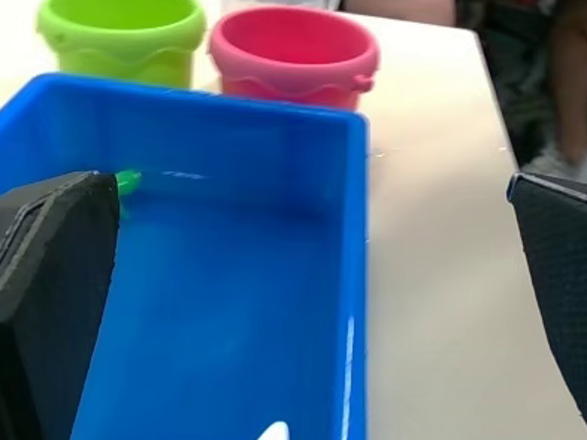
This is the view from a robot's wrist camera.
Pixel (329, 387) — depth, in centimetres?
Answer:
Roughly 19.7 centimetres.
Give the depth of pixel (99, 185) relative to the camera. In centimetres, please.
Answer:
About 8.5 centimetres from the camera.
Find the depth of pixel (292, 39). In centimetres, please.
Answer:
Pixel (292, 39) sits about 43.3 centimetres away.
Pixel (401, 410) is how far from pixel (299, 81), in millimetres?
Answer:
Around 193 millimetres, point to point.
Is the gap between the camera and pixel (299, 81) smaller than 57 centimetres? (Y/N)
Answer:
Y.
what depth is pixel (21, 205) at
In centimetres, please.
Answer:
Its depth is about 7.1 centimetres.
